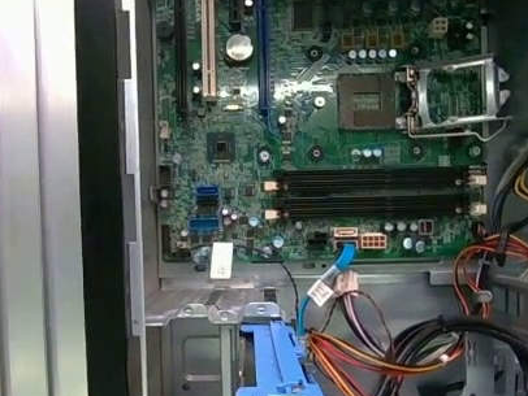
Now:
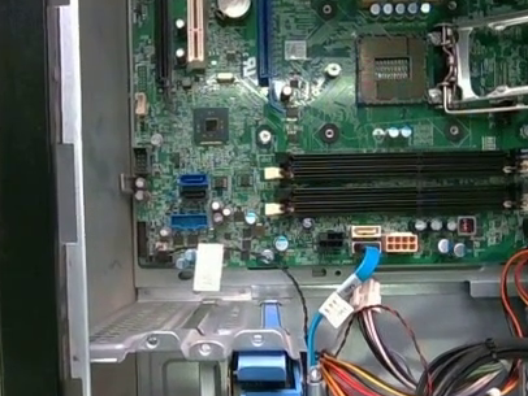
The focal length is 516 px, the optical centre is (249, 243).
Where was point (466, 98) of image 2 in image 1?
[425, 125]
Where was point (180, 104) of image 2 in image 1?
[196, 130]
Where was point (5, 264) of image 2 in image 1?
[89, 257]
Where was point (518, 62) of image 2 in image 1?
[467, 96]
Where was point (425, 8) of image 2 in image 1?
[393, 53]
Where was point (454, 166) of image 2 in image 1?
[416, 180]
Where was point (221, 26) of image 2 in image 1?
[229, 67]
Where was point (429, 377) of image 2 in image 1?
[395, 347]
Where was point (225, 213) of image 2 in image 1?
[233, 218]
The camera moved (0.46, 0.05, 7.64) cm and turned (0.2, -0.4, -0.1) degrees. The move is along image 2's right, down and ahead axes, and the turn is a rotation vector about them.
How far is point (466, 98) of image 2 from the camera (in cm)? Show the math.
Same point in image 1: (425, 125)
Lens distortion: small
Corrected for the turn = (425, 125) rotated by (-0.2, 0.4, 0.1) degrees = (429, 127)
Parallax in x = 429 − 466 = -37 px
Pixels from centre = 429 − 249 = 180 px
Depth = (focal length × move right − pixels from centre × move ahead) / parallax = (516 × 0.46 − 180 × 7.64) / (-37) = (237.36 − 1375.2) / (-37) = -1137.84 / (-37) = 30.8 cm
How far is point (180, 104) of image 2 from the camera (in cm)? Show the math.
Same point in image 1: (196, 130)
Lens distortion: small
Corrected for the turn = (196, 130) rotated by (-0.2, 0.4, 0.1) degrees = (200, 132)
Parallax in y = 132 − 104 = 28 px
Pixels from centre = 132 − 243 = -111 px
Depth = (focal length × move down − pixels from centre × move ahead) / parallax = (516 × 0.05 − (-111) × 7.64) / 28 = (25.8 − (-848.04)) / 28 = 873.84 / 28 = 31.2 cm
